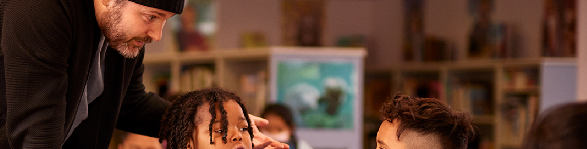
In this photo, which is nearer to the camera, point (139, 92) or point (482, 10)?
point (139, 92)

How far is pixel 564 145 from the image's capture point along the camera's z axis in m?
1.03

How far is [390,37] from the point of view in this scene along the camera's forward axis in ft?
25.4

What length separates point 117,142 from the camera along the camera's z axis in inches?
149

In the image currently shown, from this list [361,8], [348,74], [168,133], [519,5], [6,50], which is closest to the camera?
[6,50]

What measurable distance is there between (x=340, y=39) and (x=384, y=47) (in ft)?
1.59

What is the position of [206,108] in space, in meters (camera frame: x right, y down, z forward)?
(-0.20, 0.08, 1.72)

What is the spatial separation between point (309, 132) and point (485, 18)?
7.95 ft

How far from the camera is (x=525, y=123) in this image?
19.6 ft

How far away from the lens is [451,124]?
5.16 feet

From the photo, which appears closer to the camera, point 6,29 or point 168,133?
point 6,29

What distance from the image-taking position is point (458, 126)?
1.59 meters

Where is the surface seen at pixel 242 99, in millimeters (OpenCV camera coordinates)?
(-128, 63, 1840)

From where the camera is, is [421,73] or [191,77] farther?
[421,73]

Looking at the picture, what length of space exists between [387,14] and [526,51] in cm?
167

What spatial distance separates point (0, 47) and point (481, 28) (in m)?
5.82

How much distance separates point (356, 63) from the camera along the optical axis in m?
5.39

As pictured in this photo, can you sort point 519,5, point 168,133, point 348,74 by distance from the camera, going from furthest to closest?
point 519,5 → point 348,74 → point 168,133

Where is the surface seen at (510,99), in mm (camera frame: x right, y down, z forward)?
(1757, 206, 6126)

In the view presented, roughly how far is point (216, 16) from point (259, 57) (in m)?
1.94

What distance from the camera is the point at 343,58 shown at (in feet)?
17.6

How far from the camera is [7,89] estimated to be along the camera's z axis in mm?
1379

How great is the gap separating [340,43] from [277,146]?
590 cm
